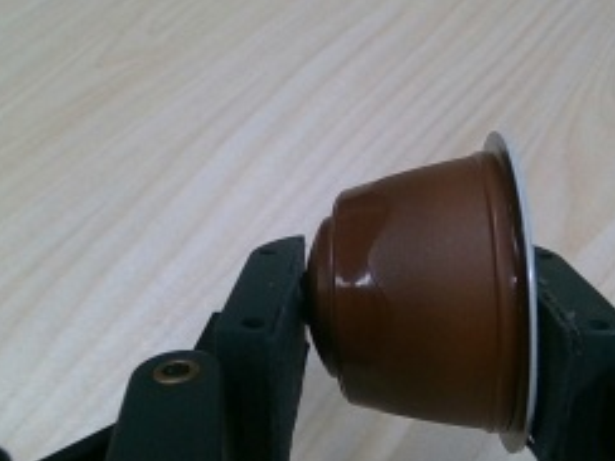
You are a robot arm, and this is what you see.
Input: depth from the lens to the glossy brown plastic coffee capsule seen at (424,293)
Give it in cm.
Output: About 8.4 centimeters.
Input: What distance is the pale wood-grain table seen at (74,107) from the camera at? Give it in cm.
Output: That's 21.1 centimeters.
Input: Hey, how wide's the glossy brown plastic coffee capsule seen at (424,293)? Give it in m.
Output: Maybe 0.036 meters.
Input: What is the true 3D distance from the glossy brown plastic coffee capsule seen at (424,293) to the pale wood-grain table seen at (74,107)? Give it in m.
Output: Best guess: 0.186 meters.
